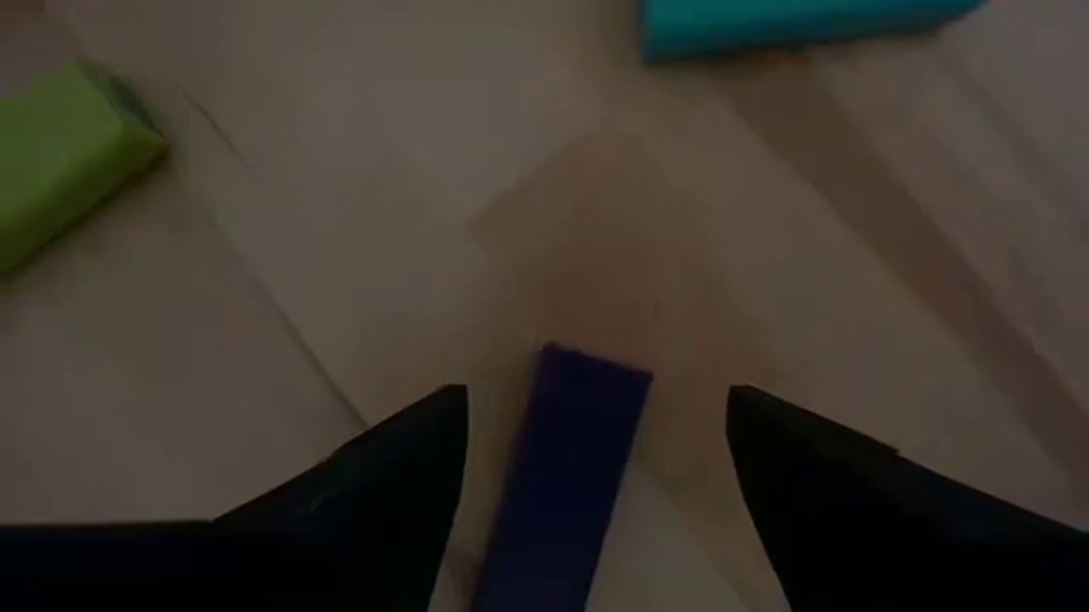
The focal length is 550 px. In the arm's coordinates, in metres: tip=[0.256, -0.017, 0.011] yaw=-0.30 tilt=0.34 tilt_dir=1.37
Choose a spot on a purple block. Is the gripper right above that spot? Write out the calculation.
Purple block: at (570, 459)
Going straight down, the gripper lands at: (599, 391)
Offset right in the image ≈ -0.007 m
Offset up in the image ≈ -0.016 m
Image right, in the arm's axes = (cos(yaw), sin(yaw)) = (cos(-0.30), sin(-0.30)) = (0.955, -0.296)
Image up, in the arm's axes = (-sin(yaw), cos(yaw)) = (0.296, 0.955)
Move = offset right · image right + offset up · image up = -0.007 · (0.955, -0.296) + (-0.016) · (0.296, 0.955) = (-0.011, -0.013) m
Goal = tip + move = (0.256, -0.017) + (-0.011, -0.013) = (0.245, -0.030) m
Distance to move = √((-0.011)² + (-0.013)²) = 0.017 m
Lined up (within 0.02 m)? 0.017 < 0.02, so yes
